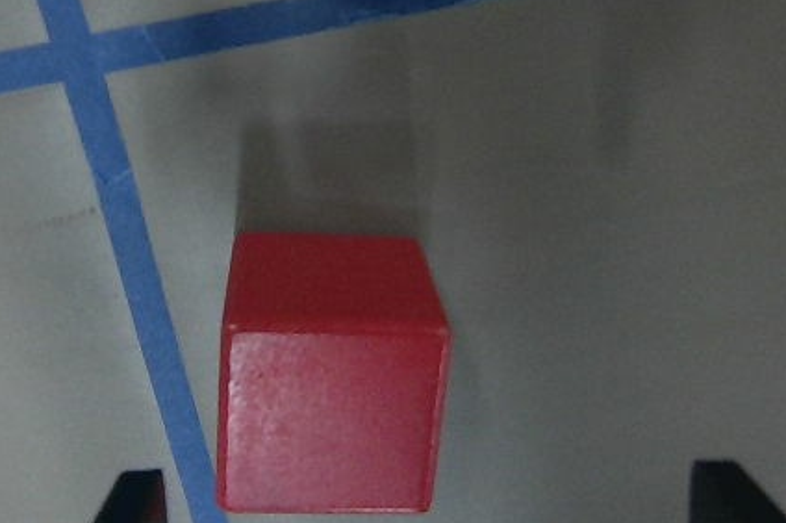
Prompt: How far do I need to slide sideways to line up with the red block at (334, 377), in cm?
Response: Around 1.7 cm left.

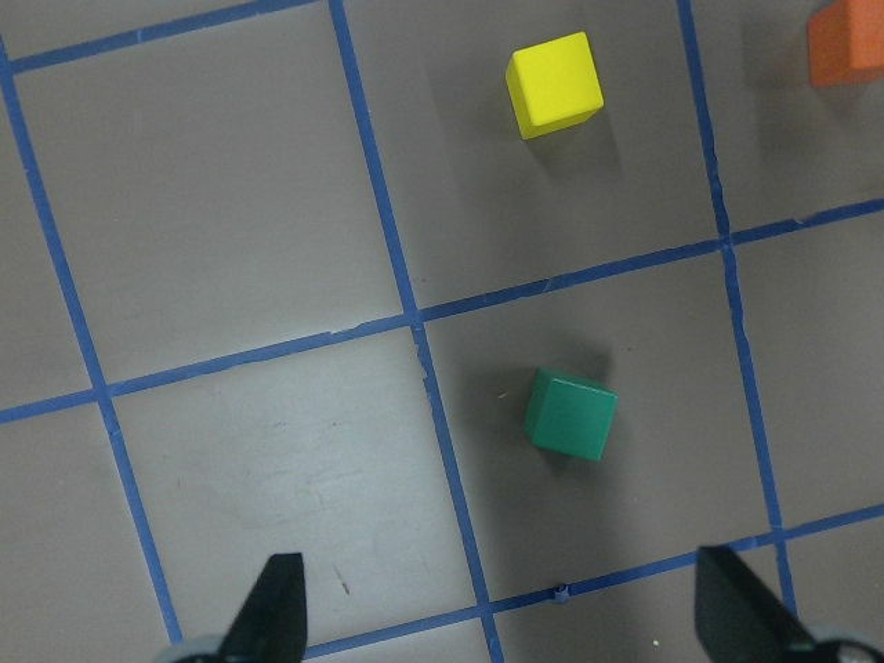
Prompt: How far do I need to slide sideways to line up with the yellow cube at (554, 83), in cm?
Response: Around 5.6 cm right.

